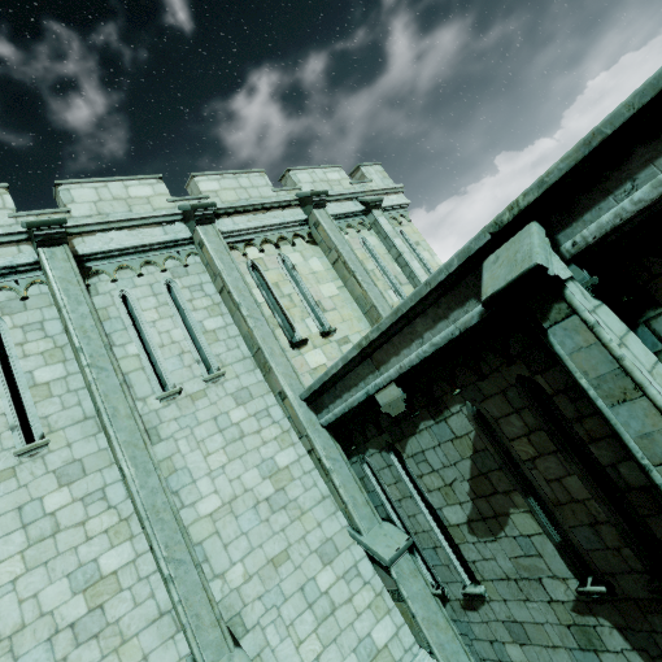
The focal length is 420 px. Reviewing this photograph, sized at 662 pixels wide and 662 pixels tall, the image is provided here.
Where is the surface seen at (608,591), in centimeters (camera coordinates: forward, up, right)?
(530, -303, 324)

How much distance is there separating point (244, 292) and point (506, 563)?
6.82 m

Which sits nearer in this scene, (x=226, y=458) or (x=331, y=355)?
(x=226, y=458)

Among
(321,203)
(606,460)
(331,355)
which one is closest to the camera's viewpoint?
(606,460)

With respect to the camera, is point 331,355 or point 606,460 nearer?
point 606,460

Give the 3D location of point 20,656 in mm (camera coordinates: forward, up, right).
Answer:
(5481, -4104, -3973)

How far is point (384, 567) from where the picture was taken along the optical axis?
7.76 metres

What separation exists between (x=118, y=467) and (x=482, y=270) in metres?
6.39

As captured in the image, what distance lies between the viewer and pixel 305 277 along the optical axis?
1118 cm

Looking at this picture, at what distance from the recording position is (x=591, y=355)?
4.24 metres

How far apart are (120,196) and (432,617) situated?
10568 millimetres

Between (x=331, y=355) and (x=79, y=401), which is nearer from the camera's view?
(x=79, y=401)

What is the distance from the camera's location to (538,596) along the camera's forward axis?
623 centimetres

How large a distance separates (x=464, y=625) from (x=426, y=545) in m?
1.33

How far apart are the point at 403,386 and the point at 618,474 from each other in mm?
2878

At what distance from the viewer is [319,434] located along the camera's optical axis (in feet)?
27.9

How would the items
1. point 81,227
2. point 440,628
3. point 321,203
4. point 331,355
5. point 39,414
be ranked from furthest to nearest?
point 321,203
point 331,355
point 81,227
point 440,628
point 39,414

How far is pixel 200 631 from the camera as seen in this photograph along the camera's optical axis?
6.18m

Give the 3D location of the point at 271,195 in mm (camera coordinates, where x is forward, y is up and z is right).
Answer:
(11783, 3999, -1754)

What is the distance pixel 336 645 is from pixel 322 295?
726 cm

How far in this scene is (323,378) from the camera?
7.85 metres

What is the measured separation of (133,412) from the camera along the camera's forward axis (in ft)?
23.0

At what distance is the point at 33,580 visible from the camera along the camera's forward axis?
5.88 meters
